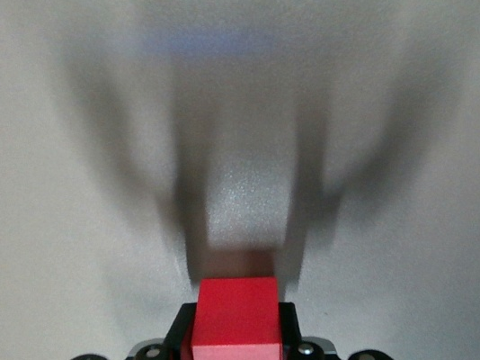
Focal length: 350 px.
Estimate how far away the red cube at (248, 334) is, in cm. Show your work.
True span ≈ 3.5 cm
Endpoints: (192, 336), (280, 333)
Span in pixels = sqrt((280 - 192)^2 + (336 - 333)^2) = 88 px
Distance from the camera = focal length * true span / span in pixels = 350 * 3.5 / 88 = 13.9 cm
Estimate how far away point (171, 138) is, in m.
0.131
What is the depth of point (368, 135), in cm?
13.2
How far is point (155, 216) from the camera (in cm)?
15.0
